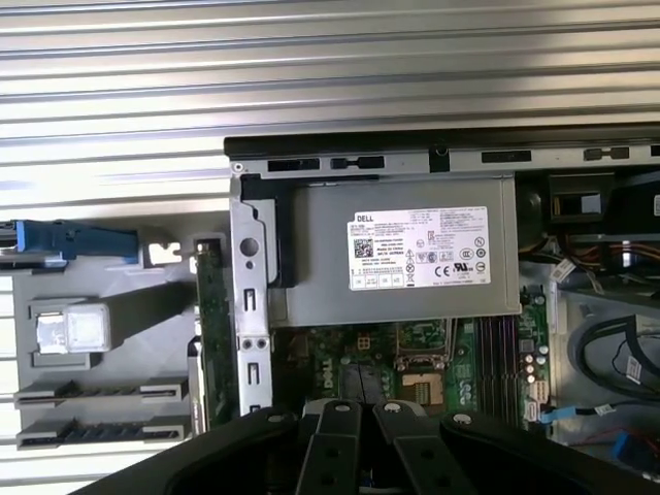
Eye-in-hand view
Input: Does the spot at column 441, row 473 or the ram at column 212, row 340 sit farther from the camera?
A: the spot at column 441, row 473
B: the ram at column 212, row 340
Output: B
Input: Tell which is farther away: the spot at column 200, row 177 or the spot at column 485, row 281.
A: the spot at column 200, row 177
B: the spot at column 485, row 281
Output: A
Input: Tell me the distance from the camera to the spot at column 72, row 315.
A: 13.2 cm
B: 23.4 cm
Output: B
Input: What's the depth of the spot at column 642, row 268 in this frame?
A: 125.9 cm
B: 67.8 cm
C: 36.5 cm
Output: C
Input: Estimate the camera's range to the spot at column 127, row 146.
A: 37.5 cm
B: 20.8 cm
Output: A
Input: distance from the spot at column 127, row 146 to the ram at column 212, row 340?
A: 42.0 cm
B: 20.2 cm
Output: B
